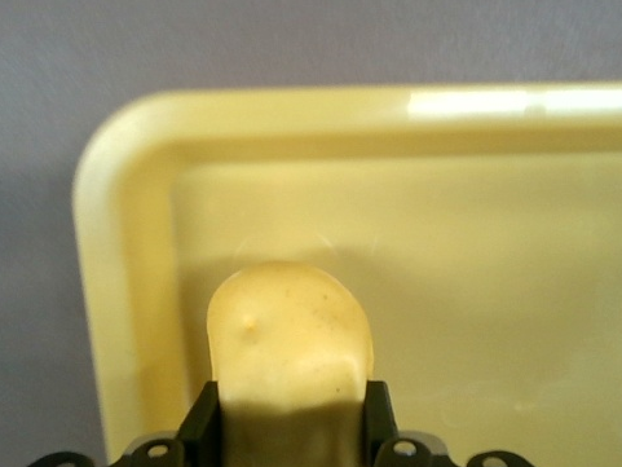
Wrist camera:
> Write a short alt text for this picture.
A smooth yellowish object between a robot's black gripper fingers, above a yellow tray.
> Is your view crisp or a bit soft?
A bit soft and blurry
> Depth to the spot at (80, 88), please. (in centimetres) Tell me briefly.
Depth: 18.7 cm.
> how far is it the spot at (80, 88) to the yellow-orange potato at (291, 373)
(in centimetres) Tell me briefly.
~13.1 cm
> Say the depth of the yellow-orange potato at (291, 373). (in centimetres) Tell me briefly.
About 13.8 cm from the camera.
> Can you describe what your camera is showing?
A rounded, yellow-orange object that looks like a potato or fruit sits between black gripper fingers over a shallow yellow tray on a grey surface.
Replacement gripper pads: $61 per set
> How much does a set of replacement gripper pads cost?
$61 per set
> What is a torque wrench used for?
It is used to tighten a bolt or nut to a specific torque.
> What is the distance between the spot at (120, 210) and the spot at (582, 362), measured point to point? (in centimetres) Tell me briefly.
20.1 cm
